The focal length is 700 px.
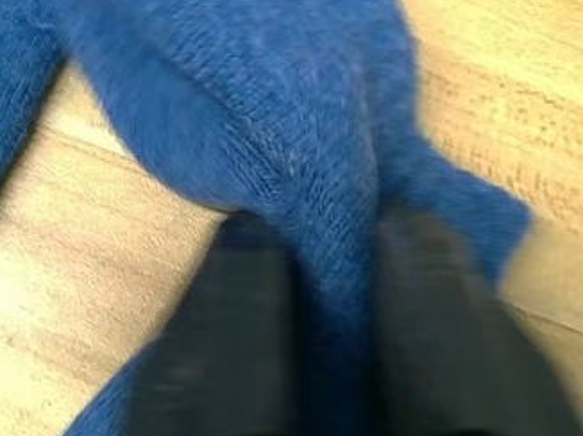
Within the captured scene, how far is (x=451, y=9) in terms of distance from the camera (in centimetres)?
12.5

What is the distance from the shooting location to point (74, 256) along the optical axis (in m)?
0.105

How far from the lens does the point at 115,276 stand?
0.106 m

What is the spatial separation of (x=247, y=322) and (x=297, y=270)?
0.045 feet

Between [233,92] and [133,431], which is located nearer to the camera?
[133,431]

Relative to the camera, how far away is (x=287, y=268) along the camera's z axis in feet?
0.268

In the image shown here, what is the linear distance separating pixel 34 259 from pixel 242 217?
40mm

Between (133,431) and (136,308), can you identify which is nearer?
(133,431)

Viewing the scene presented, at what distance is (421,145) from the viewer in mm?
104

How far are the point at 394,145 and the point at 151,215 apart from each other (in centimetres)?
3.8

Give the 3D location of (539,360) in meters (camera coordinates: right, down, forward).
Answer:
(0.024, 0.014, 0.071)

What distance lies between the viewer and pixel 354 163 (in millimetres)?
87

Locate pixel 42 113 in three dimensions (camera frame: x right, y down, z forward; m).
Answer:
(-0.038, -0.016, 0.104)

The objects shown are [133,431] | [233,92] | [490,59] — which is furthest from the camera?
[490,59]

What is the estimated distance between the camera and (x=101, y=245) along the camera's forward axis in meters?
0.106

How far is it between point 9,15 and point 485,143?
8.1 centimetres

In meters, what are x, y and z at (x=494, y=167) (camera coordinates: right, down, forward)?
(0.034, -0.009, 0.119)

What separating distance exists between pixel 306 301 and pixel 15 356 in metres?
0.047

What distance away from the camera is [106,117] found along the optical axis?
4.01 inches

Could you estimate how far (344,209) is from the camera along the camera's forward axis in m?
0.084

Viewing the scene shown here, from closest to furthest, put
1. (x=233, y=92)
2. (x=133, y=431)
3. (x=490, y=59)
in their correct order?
(x=133, y=431), (x=233, y=92), (x=490, y=59)

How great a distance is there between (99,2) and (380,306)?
0.192 ft
